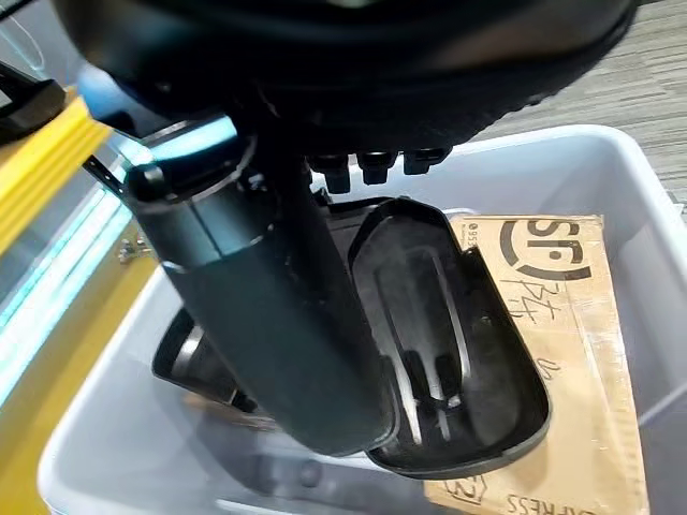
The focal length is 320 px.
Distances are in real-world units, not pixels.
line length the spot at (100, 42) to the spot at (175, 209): 2.4 centimeters.
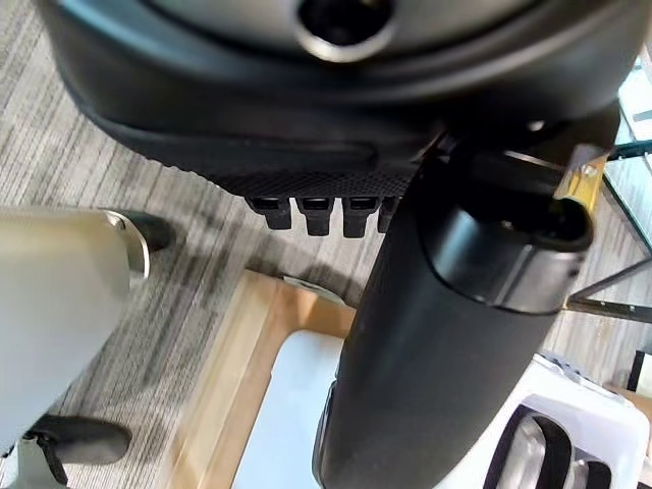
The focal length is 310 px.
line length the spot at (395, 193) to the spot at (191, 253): 48.2 centimeters.
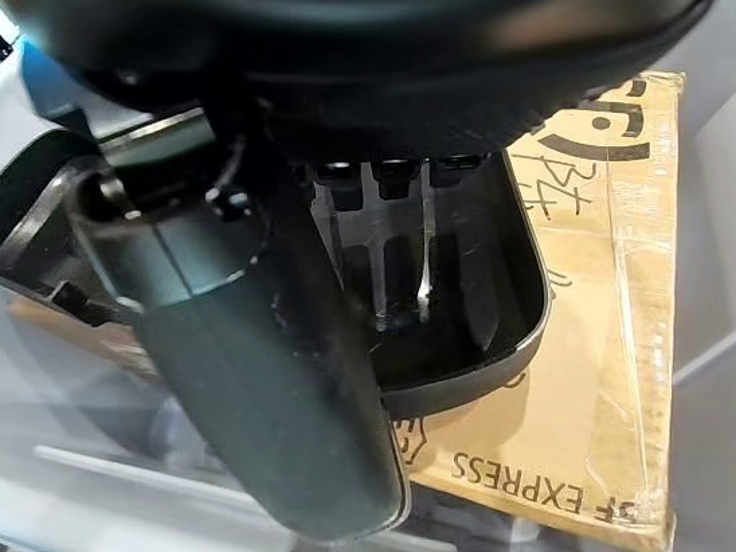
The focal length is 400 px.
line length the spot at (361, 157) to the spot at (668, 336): 17.6 centimeters.
